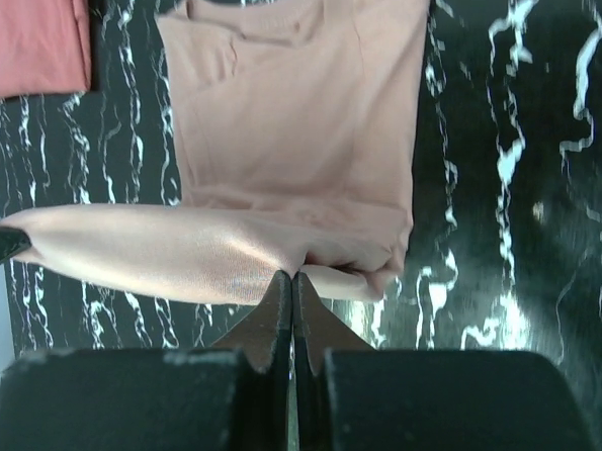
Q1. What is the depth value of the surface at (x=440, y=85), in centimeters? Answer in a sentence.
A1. Measured from the camera, the surface at (x=440, y=85) is 28.6 centimeters away.

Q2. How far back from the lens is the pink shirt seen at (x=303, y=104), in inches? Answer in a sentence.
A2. The pink shirt seen at (x=303, y=104) sits 13.4 inches from the camera.

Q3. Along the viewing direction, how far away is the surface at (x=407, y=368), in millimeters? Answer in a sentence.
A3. The range from the camera to the surface at (x=407, y=368) is 33 millimeters.

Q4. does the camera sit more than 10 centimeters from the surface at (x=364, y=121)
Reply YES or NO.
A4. YES

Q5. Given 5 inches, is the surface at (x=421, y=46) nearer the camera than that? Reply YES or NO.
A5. NO

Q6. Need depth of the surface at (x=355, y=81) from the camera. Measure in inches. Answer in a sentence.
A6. The surface at (x=355, y=81) sits 12.4 inches from the camera.

